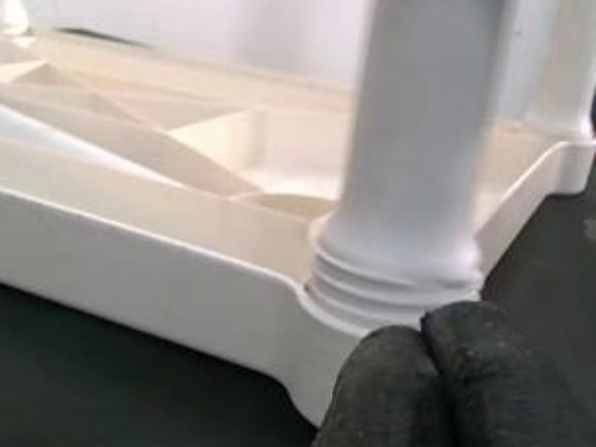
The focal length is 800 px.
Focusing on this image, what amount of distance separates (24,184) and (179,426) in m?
0.11

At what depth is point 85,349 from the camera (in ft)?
0.96

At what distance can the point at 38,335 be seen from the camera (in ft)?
0.98

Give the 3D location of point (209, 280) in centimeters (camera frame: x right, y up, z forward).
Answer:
(-2.9, -2.0, 27.5)

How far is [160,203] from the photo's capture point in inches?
11.76

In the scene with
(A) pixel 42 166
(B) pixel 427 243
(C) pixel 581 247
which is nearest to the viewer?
(B) pixel 427 243

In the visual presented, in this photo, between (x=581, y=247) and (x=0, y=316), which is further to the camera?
(x=581, y=247)

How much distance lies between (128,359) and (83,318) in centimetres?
3.4

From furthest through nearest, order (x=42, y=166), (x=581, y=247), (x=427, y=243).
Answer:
1. (x=581, y=247)
2. (x=42, y=166)
3. (x=427, y=243)

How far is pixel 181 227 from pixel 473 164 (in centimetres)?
10.8

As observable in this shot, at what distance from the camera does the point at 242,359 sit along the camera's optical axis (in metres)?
0.28

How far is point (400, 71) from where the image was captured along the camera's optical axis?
21.8 cm

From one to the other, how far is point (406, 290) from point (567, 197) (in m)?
0.34

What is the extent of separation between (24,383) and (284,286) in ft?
0.30

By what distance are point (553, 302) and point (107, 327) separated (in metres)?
0.21

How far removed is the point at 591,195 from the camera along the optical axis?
0.55 meters

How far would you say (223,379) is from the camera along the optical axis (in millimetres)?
282

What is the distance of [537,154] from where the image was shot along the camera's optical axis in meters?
0.49

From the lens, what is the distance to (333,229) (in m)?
0.24

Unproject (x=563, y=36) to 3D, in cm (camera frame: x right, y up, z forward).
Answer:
(16.3, 11.5, 48.4)

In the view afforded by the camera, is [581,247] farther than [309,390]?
Yes

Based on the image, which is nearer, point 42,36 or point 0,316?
point 0,316

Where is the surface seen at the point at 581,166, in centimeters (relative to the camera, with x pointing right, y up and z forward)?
(19.0, 3.8, 52.3)
